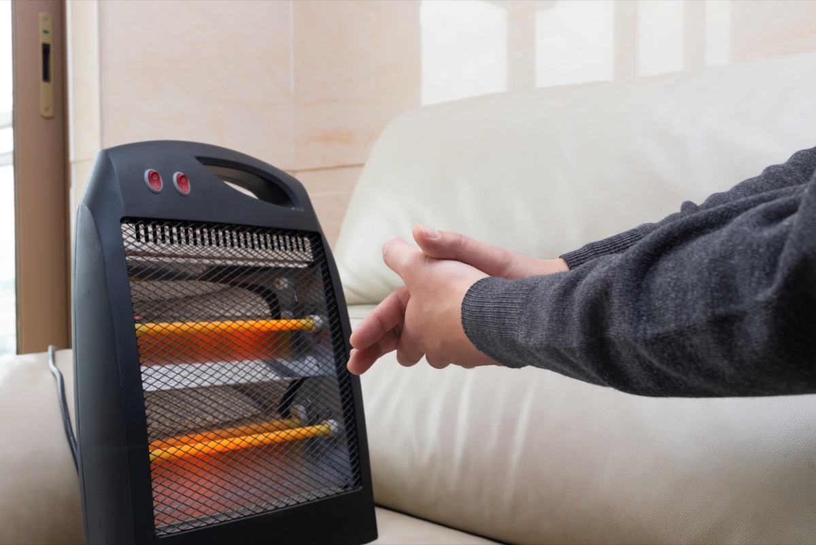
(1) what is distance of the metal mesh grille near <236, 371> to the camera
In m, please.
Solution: Around 1.002 meters.
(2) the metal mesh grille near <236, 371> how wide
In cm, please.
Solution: Somewhere near 19.1 centimeters.
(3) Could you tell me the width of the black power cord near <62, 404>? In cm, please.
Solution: I'd estimate 0.7 centimeters.
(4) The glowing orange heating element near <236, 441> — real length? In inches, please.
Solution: Estimated 6.8 inches.
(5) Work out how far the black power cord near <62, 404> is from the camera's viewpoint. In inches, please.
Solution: 42.8 inches.
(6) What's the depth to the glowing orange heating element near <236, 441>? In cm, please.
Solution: Depth: 98.7 centimeters.
